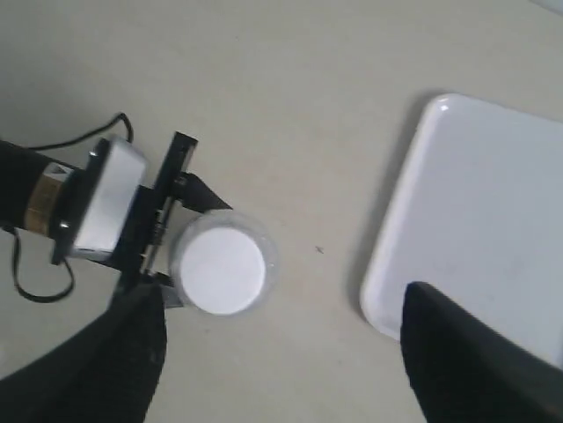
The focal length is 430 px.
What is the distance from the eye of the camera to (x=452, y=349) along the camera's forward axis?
0.296 ft

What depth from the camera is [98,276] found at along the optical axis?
0.454 metres

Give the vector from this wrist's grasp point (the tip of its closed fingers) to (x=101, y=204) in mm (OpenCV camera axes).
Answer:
(-107, -29, 137)

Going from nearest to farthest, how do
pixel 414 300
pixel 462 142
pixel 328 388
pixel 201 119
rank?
pixel 414 300 < pixel 328 388 < pixel 462 142 < pixel 201 119

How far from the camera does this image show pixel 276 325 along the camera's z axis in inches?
16.40

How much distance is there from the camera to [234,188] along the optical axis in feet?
1.520

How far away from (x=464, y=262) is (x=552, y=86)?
0.213m

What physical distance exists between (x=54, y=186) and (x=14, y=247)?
227mm

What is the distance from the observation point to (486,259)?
40.9 centimetres

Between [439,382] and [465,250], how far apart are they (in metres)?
0.347

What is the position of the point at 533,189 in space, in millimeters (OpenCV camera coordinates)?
(246, -8, 424)

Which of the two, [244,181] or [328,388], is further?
[244,181]

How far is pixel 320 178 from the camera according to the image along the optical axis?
17.89 inches

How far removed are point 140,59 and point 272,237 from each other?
275 millimetres

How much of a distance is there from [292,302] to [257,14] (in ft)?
1.115

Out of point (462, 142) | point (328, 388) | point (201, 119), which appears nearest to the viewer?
point (328, 388)

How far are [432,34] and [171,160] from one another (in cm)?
33.3

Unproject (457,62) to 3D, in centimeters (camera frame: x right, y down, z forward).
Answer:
(19.4, -14.8, 47.7)

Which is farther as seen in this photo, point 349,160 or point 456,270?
point 349,160

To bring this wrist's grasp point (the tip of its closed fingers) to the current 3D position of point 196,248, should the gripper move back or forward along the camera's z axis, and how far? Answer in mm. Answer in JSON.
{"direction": "forward", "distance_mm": 77}

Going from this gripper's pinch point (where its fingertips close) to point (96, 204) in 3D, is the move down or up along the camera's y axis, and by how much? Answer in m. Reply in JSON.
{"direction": "up", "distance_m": 0.029}

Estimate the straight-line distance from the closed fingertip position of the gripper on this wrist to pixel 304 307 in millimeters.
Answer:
307

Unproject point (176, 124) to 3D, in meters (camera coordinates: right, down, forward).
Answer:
(-0.117, -0.083, 0.494)

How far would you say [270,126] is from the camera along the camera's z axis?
1.571ft

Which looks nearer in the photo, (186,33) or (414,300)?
(414,300)

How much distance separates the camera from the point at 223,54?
0.513m

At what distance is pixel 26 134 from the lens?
51.5 cm
